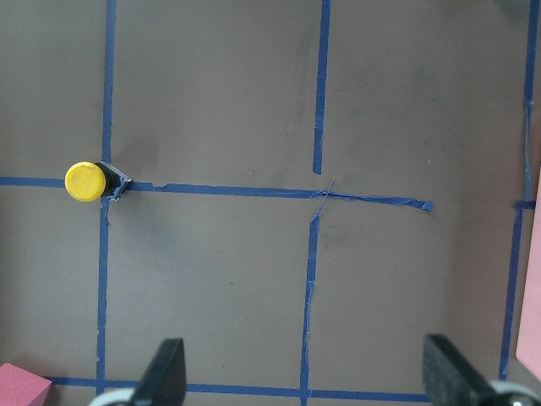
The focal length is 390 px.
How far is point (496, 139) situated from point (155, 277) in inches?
16.55

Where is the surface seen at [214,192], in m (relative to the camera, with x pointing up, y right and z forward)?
(0.014, -0.065, 0.449)

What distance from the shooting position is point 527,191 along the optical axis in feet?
1.461

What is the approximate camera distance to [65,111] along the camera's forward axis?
445mm

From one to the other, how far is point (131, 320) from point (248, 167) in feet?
0.735

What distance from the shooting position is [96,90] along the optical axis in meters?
0.444

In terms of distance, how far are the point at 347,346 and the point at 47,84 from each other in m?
0.456

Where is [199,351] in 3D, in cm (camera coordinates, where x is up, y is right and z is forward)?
(-17.1, -8.4, 45.8)

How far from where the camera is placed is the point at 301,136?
445mm

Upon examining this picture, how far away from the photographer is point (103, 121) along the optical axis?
0.446 metres

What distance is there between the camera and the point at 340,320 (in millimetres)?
455

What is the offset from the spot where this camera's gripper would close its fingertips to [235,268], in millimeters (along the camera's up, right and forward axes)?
(-16, -54, 292)

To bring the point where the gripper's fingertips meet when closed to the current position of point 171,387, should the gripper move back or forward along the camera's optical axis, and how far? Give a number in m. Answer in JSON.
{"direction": "back", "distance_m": 0.034}

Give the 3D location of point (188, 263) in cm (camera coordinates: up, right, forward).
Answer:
(-6.8, -9.5, 45.3)

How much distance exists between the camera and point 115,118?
1.461 feet

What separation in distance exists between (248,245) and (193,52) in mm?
227

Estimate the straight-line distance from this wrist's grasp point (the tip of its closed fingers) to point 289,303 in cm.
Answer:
29.9

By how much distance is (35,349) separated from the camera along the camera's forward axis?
45.9cm

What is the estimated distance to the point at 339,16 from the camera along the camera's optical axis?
43.8cm

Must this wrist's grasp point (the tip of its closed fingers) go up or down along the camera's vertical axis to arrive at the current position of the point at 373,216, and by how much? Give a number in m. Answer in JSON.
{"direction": "up", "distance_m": 0.044}

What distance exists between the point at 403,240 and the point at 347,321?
11.4 centimetres

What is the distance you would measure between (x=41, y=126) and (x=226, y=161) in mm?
215
